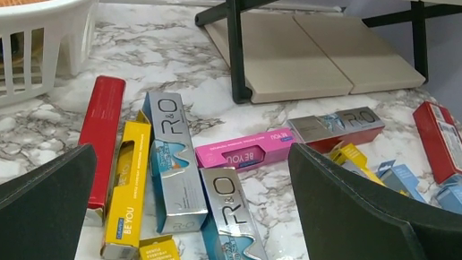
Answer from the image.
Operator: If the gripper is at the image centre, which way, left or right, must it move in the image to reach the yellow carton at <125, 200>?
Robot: Left.
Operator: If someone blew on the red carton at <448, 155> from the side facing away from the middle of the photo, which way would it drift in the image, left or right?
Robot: Left.
